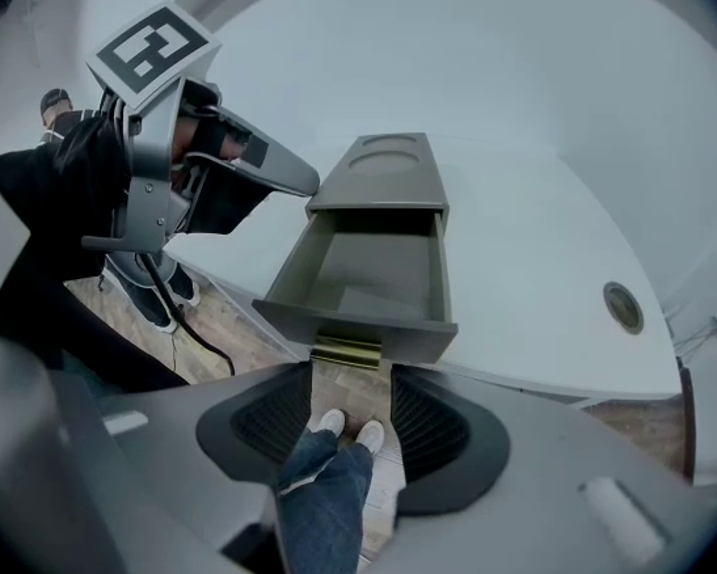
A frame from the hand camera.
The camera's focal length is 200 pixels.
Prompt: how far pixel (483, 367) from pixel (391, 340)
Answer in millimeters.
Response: 91 millimeters

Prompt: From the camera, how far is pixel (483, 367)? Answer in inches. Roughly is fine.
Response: 5 inches

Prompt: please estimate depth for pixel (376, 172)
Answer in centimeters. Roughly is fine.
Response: 19 centimeters

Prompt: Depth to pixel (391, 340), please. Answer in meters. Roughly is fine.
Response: 0.11 meters

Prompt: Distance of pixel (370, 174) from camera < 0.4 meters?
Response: yes

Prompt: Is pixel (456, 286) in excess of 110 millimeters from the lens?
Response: yes

